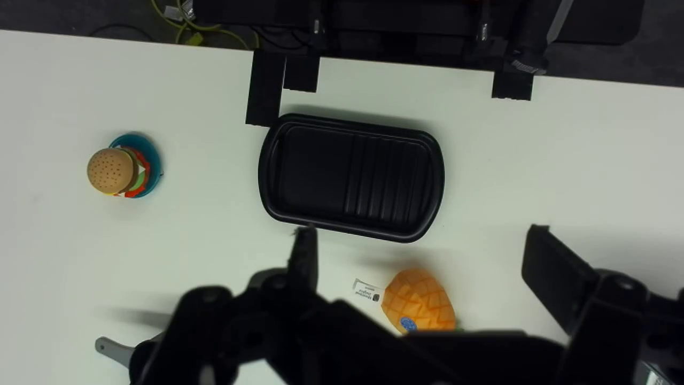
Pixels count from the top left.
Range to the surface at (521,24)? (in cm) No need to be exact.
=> Roughly 49 cm from the viewpoint.
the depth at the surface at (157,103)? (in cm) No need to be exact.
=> Close to 61 cm.
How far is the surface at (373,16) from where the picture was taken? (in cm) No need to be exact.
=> Close to 58 cm.
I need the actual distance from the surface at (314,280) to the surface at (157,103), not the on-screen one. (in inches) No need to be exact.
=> About 23 in.
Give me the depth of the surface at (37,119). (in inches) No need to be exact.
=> I'd estimate 26 in.
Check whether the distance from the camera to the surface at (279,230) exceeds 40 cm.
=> Yep.
